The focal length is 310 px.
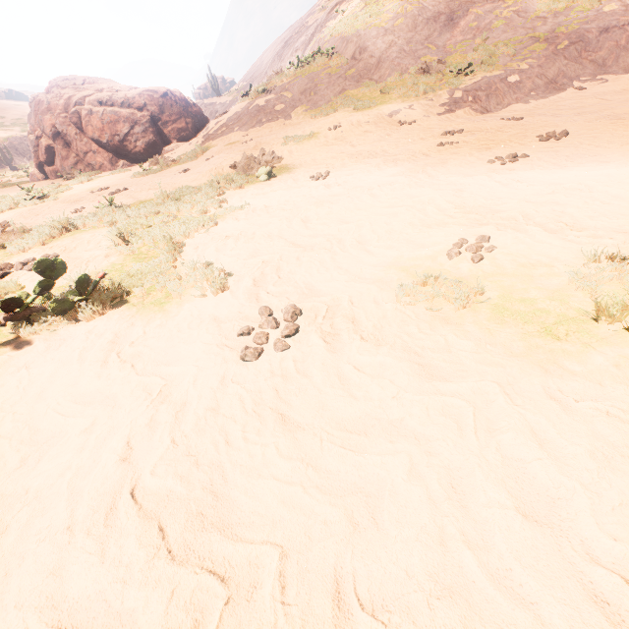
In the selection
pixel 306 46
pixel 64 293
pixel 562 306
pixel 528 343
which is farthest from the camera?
pixel 306 46

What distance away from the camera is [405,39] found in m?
14.4

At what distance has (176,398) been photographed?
6.82 ft

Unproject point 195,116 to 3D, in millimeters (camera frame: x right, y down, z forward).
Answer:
(-6627, -10990, 17453)

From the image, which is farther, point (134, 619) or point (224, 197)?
point (224, 197)

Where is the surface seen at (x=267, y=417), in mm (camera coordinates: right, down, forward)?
(-280, 615, 1885)

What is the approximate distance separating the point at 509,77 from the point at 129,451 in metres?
16.5

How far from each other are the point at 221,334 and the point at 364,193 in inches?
165

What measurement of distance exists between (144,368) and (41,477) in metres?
0.88

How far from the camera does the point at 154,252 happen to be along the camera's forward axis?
4.79m

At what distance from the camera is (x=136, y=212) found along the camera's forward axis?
269 inches

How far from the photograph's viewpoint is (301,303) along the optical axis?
2838 mm

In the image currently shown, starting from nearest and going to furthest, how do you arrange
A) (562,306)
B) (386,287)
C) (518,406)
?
1. (518,406)
2. (562,306)
3. (386,287)

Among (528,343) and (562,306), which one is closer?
(528,343)

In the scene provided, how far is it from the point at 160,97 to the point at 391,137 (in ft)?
44.8

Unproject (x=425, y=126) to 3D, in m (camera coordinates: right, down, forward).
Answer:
(3.60, -6.12, 10.23)

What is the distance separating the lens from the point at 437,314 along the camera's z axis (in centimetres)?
246

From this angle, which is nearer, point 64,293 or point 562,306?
point 562,306

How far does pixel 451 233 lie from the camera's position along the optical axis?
3666 millimetres

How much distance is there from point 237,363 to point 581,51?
726 inches

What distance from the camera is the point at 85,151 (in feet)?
55.7

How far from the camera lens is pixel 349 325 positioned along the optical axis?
2.47m

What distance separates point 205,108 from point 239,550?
200 feet
